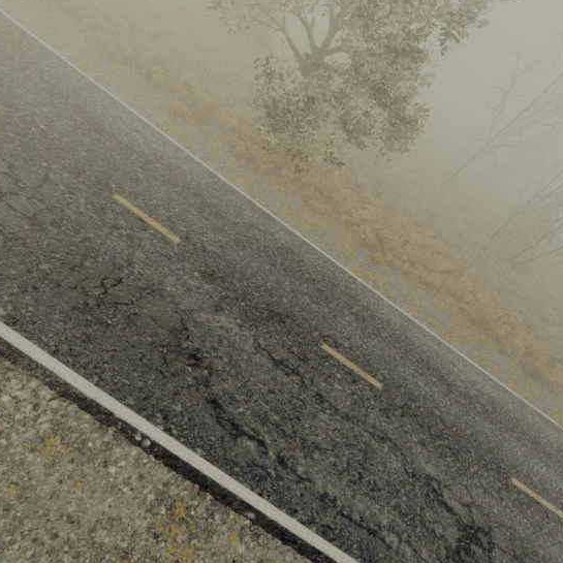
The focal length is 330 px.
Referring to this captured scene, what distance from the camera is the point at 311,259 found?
32.6 feet

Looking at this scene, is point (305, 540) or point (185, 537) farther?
point (305, 540)

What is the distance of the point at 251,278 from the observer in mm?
7977

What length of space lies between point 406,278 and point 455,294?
3.11m

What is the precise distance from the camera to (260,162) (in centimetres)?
1208

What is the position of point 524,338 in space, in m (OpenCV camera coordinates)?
(10.35, 2.48, 14.45)

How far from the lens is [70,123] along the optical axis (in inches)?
323

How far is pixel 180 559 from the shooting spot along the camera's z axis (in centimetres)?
420

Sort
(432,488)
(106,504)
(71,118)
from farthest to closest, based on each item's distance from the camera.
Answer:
(71,118), (432,488), (106,504)

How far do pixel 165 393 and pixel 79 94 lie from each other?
8800 millimetres

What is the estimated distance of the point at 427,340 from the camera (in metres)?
10.4

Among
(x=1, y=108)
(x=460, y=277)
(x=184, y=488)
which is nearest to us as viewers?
(x=184, y=488)

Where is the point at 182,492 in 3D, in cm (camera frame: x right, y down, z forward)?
(-147, 313, 468)

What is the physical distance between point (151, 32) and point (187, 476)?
17.0 metres

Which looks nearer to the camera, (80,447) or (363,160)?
(80,447)

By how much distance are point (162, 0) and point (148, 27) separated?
405 centimetres

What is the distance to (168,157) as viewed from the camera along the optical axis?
9500 mm

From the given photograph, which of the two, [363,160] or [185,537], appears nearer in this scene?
[185,537]

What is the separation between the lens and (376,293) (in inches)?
420

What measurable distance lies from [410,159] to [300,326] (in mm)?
20203

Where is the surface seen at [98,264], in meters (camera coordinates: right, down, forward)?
(-3.45, -0.30, 6.11)

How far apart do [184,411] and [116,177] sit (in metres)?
5.73
